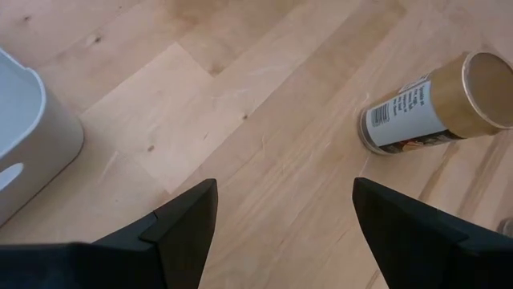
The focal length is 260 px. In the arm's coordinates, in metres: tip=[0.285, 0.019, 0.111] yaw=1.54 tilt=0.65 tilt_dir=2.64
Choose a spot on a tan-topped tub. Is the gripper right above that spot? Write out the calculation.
Tan-topped tub: at (434, 104)
Where the gripper would land: (226, 199)
Offset right in the picture ≈ 0.130 m
Offset up in the picture ≈ 0.064 m
Picture right, in the arm's axes = (cos(yaw), sin(yaw)) = (cos(1.54), sin(1.54)) = (0.031, 1.000)
Picture up, in the arm's axes = (-sin(yaw), cos(yaw)) = (-1.000, 0.031)
Move = offset right × picture right + offset up × picture up = 0.130 × (0.031, 1.000) + 0.064 × (-1.000, 0.031) = (-0.060, 0.132) m
New position = tip + move = (0.285, 0.019) + (-0.060, 0.132) = (0.225, 0.151) m
Length of the move = √((-0.060)² + 0.132²) = 0.145 m
Lined up (within 0.02 m)? 0.145 ≥ 0.02, so no
